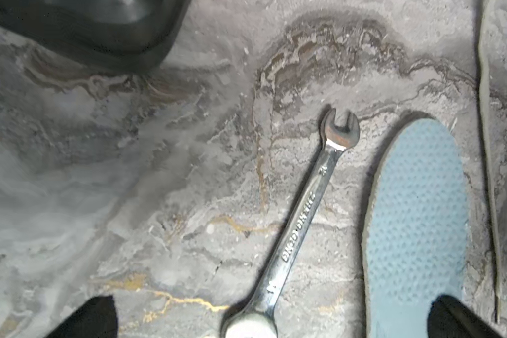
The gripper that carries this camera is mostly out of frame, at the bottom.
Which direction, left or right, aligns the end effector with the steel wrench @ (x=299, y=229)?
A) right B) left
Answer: A
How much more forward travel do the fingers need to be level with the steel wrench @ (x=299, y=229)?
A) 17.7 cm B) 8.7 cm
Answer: B
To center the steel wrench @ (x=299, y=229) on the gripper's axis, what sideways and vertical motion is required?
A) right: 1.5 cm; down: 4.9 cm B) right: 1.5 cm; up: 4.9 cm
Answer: A
